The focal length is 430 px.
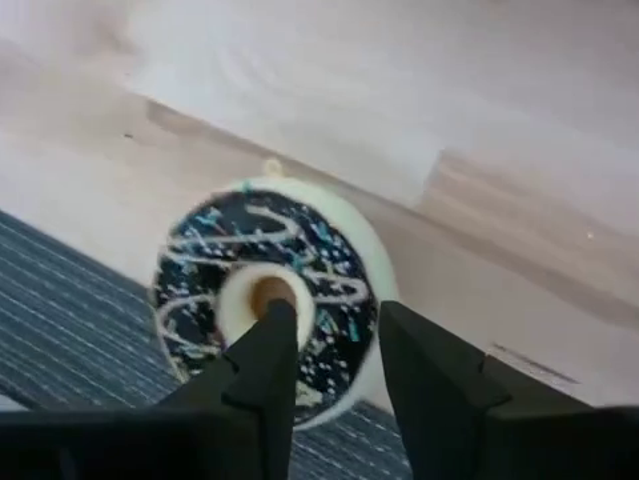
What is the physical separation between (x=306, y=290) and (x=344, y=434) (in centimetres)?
6.5

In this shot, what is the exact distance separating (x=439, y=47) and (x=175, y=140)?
104 millimetres

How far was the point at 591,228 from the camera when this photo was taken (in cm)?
14.2

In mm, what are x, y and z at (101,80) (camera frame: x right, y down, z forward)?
(-91, -66, 176)

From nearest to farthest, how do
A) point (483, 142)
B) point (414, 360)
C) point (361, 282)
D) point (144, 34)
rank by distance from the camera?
point (414, 360)
point (361, 282)
point (483, 142)
point (144, 34)

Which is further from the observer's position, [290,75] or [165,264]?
[290,75]

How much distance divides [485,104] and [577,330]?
80 millimetres

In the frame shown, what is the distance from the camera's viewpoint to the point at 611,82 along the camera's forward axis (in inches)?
5.49

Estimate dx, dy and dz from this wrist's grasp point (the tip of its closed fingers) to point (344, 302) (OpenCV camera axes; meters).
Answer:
(0.002, -0.001, 0.017)

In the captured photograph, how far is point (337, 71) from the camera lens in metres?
0.156

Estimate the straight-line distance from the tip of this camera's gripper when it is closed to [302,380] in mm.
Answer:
32

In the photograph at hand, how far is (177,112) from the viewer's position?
16.9cm

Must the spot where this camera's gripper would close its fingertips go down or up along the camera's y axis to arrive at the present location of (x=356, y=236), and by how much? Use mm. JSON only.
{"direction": "up", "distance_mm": 20}

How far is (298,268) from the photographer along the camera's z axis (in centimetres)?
13.0

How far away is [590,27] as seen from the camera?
5.53 inches

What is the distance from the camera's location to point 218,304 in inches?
5.37

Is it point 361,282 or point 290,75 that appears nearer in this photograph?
point 361,282

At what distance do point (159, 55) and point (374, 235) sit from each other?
0.367 ft

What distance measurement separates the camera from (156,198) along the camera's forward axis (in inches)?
6.77

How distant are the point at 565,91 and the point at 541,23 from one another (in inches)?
0.93

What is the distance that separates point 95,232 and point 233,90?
8.4cm

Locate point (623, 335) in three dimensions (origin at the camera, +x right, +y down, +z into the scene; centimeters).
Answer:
(9.6, 3.0, 14.0)

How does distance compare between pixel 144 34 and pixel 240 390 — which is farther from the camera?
pixel 144 34

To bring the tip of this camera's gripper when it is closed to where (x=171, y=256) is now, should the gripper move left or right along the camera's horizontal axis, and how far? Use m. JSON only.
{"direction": "left", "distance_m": 0.054}

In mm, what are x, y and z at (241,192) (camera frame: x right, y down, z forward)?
(-24, -15, 133)

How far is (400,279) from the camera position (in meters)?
0.154

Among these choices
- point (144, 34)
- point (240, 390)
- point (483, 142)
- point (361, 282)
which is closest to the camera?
point (240, 390)
